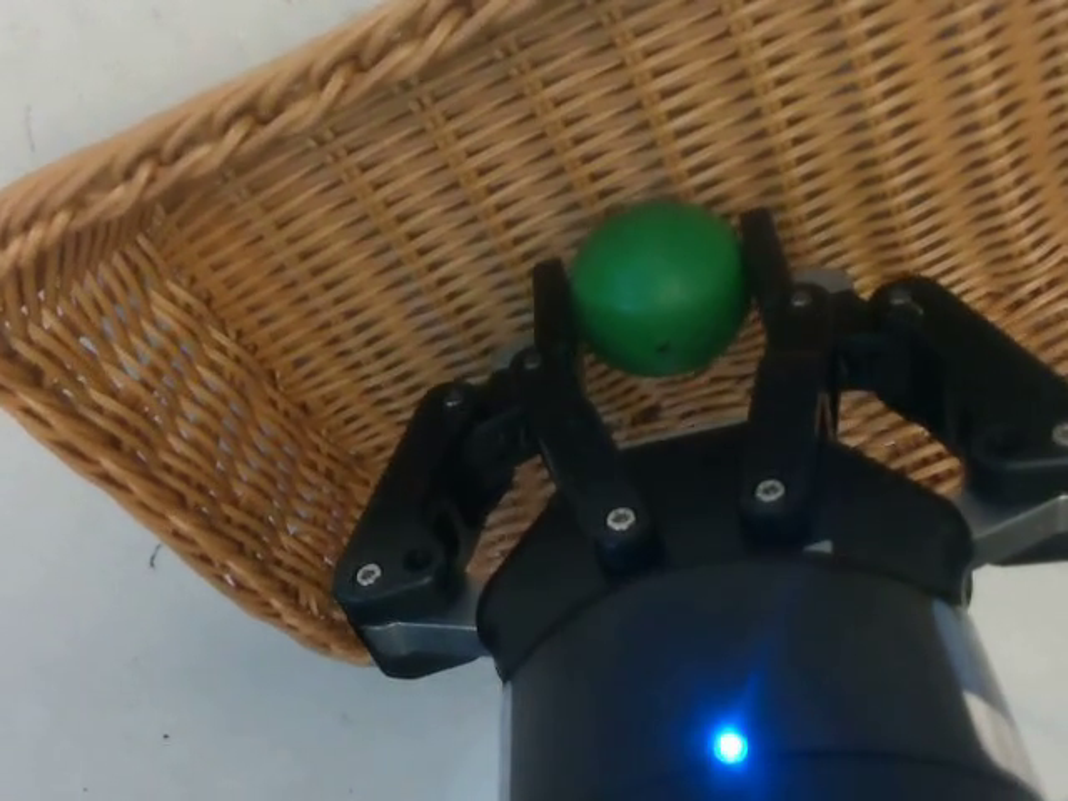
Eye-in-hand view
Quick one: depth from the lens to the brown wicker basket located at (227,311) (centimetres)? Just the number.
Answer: 29.2
